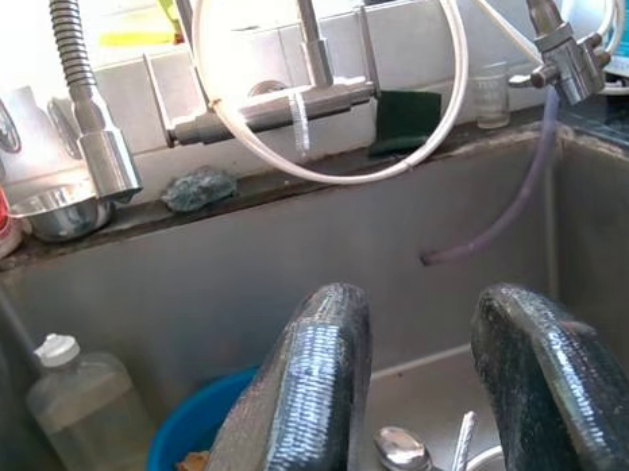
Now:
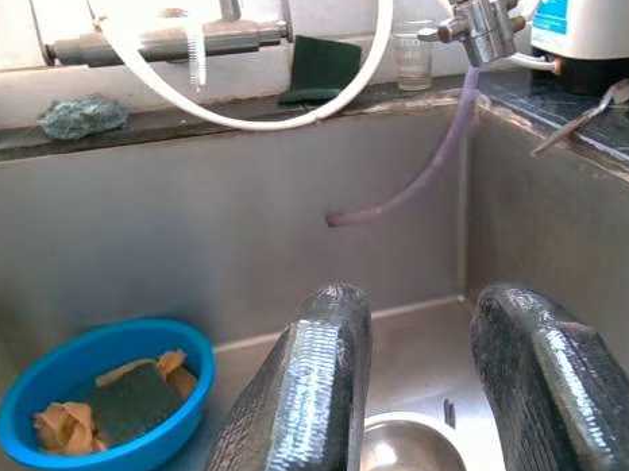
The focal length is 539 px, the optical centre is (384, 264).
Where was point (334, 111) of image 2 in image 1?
[423, 157]
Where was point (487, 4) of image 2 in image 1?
[575, 47]
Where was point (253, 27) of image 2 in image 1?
[344, 90]
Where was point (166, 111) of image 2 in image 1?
[267, 174]
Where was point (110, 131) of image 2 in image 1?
[223, 199]
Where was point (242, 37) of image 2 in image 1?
[335, 100]
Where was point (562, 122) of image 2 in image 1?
out of view
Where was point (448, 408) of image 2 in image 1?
hidden
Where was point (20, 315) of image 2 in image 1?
[152, 372]
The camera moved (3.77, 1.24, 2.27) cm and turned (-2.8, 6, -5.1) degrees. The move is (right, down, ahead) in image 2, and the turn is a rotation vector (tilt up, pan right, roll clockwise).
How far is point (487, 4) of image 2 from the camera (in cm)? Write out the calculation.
Match in image 1: (575, 47)
Lens distortion: small
With the camera's turn undone = (575, 47) rotated by (2.8, -6, 5.1) degrees = (536, 39)
Disparity in x = 536 − 487 = 49 px
Pixels from centre = 536 − 384 = 152 px
Depth = (focal length × move right − pixels from centre × move ahead) / disparity = (539 × 3.77 − 152 × 2.27) / 49 = (2032.03 − 345.04) / 49 = 1686.99 / 49 = 34.4 cm
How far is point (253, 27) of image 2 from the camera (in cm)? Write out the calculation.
Match in image 1: (344, 90)
Lens distortion: small
With the camera's turn undone = (344, 90) rotated by (2.8, -6, 5.1) degrees = (303, 53)
Disparity in x = 303 − 253 = 50 px
Pixels from centre = 303 − 384 = -81 px
Depth = (focal length × move right − pixels from centre × move ahead) / disparity = (539 × 3.77 − (-81) × 2.27) / 50 = (2032.03 − (-183.87)) / 50 = 2215.9 / 50 = 44.3 cm
